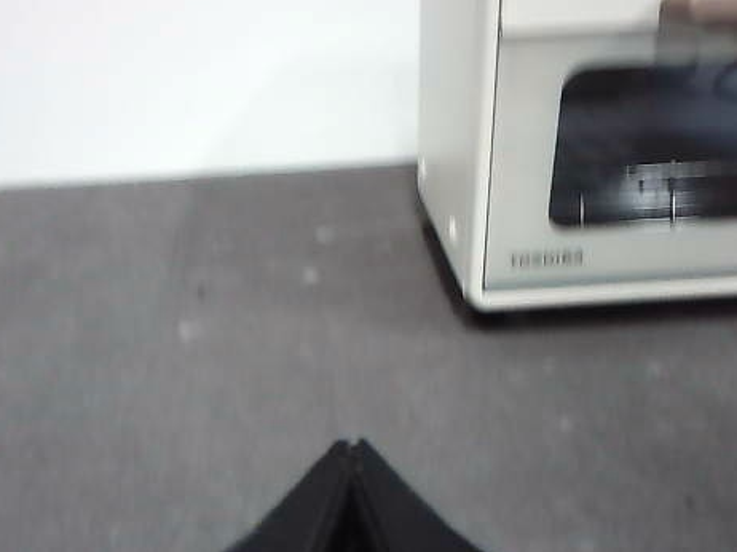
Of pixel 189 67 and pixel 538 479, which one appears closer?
pixel 538 479

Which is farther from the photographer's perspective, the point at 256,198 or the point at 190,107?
the point at 190,107

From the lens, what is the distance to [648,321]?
1.452 feet

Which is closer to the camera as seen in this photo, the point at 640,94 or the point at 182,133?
the point at 640,94

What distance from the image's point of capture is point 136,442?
34.6cm

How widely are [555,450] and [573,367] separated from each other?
2.94 inches

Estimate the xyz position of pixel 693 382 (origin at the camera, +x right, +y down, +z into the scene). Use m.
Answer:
(0.170, 0.056, 0.383)

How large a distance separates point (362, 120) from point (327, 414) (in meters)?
0.437

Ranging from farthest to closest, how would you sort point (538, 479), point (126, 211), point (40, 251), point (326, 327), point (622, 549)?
1. point (126, 211)
2. point (40, 251)
3. point (326, 327)
4. point (538, 479)
5. point (622, 549)

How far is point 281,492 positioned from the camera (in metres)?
0.313

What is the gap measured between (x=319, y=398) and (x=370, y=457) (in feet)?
0.848

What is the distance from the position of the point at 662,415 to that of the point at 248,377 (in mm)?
215

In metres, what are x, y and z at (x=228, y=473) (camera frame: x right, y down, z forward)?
(-0.064, 0.090, 0.325)

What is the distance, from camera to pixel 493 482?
31.6 centimetres

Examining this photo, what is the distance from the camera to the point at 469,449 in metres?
0.337

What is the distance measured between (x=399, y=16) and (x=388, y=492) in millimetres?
655

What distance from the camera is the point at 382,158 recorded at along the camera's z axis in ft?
2.483

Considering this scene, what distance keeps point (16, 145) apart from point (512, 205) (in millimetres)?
526

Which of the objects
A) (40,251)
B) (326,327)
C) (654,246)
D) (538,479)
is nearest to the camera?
(538,479)

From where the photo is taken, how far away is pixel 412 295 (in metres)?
0.481

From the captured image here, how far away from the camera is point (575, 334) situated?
1.413ft

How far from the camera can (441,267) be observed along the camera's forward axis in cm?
51.8

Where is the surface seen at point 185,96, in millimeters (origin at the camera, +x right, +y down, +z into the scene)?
(-175, -172, 703)
